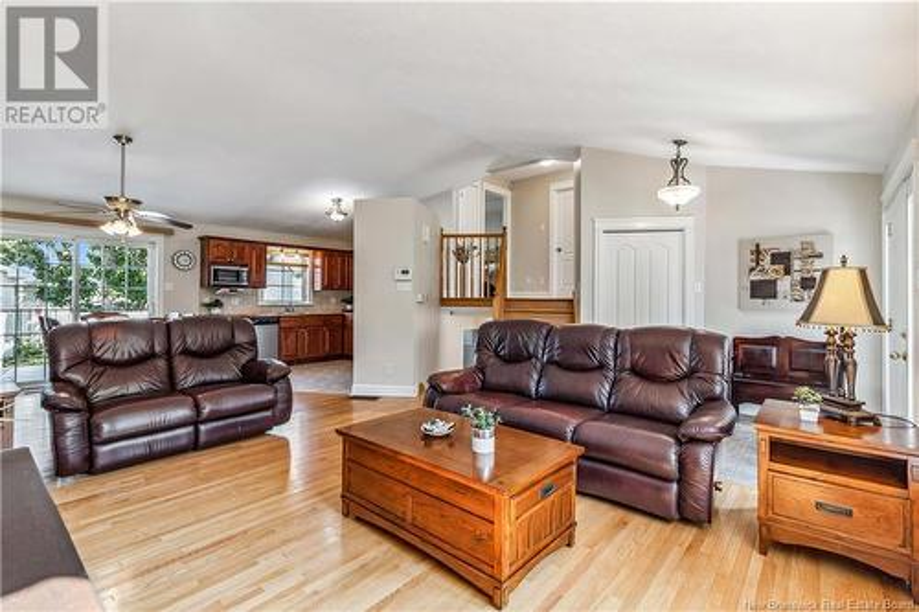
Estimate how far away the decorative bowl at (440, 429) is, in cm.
254.3
